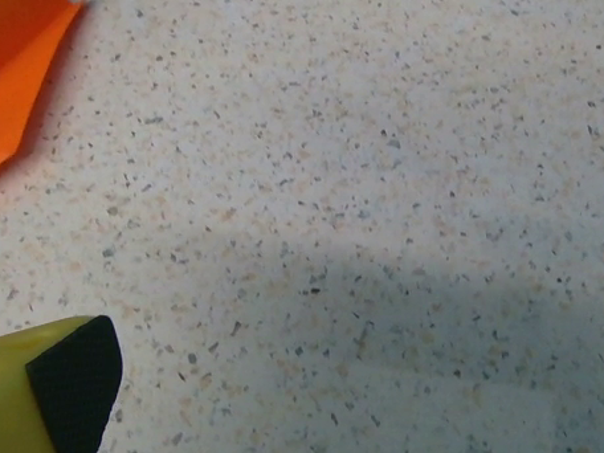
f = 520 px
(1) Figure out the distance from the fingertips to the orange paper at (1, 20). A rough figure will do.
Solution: 9in
